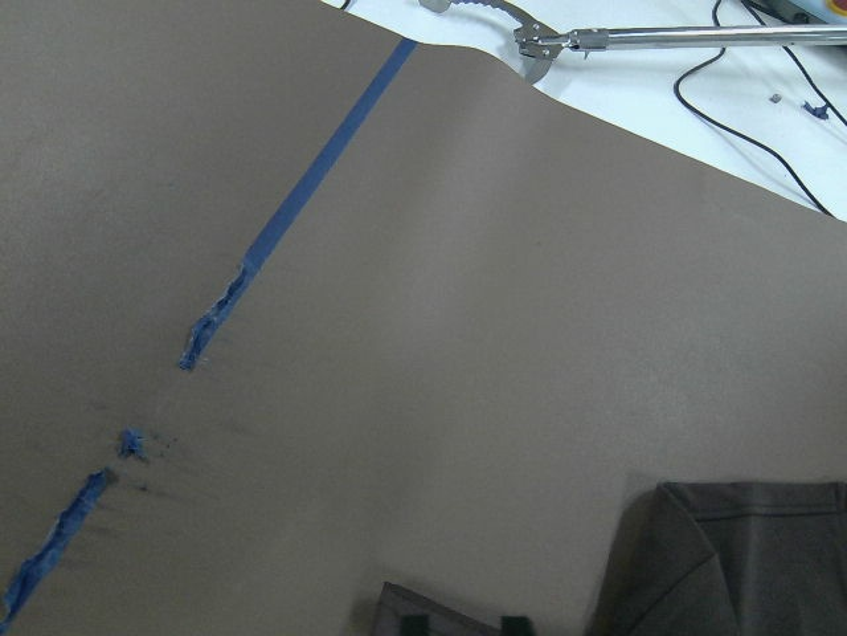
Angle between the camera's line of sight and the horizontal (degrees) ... 58
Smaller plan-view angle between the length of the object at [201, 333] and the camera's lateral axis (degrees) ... 68
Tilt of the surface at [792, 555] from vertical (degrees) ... 90
